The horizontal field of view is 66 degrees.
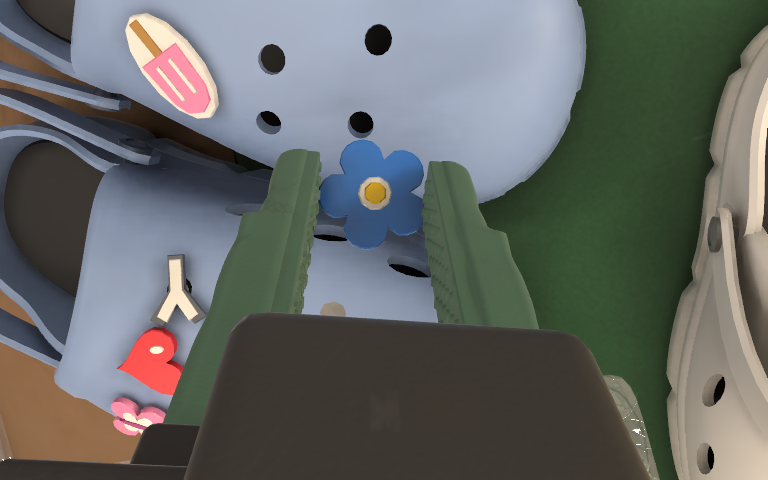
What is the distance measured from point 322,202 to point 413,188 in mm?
26

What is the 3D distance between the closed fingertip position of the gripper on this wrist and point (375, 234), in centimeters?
1.5

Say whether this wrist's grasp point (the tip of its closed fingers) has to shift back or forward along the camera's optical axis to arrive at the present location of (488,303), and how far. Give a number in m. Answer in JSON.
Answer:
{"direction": "back", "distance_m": 0.060}

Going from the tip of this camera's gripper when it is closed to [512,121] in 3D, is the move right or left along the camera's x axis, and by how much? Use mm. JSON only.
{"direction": "right", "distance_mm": 48}

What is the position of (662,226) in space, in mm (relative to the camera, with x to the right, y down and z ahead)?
(125, -6, 267)

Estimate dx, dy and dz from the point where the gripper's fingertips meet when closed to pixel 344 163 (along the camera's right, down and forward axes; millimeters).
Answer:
(-8, -5, -1)

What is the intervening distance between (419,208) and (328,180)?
27 mm

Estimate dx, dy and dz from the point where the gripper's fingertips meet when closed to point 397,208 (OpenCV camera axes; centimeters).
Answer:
(0.7, 0.7, -0.1)

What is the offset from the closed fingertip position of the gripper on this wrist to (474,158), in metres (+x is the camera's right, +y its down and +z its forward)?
(0.036, -0.013, 0.046)

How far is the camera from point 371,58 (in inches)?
7.91

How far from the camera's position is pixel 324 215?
0.254m

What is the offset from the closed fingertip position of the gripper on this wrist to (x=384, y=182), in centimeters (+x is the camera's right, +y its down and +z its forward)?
(0.3, 0.0, -0.1)

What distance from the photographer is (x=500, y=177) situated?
0.223m

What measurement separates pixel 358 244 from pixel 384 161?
0.025 meters

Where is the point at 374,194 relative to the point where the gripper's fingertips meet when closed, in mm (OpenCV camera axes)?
(1, 3, -2)

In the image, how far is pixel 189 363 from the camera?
89 mm

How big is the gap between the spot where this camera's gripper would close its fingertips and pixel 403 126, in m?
0.048

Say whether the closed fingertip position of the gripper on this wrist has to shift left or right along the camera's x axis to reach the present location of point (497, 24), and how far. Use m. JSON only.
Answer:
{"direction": "right", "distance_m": 0.041}

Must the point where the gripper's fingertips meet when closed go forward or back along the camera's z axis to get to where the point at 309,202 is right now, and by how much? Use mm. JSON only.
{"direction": "back", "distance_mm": 31}

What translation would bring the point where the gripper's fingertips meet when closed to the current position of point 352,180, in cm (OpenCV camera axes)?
(-0.6, -0.1, -0.1)
